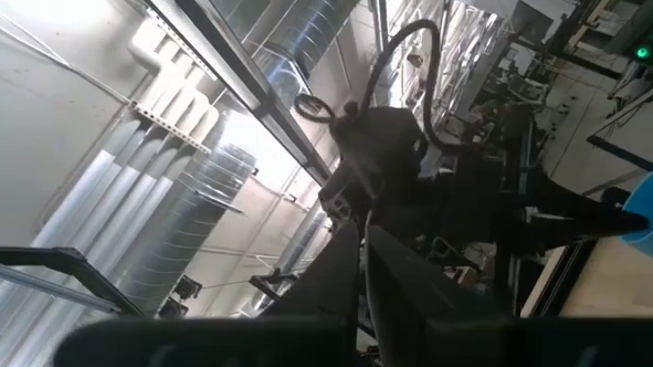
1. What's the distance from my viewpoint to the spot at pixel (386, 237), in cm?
9.5 centimetres
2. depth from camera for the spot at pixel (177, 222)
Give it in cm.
241.7 centimetres
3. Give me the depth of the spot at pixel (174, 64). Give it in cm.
198.7 centimetres
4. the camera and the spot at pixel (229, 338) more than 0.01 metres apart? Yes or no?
yes
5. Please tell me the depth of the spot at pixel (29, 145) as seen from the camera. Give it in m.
1.772 metres
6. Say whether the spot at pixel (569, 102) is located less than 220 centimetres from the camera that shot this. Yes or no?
no
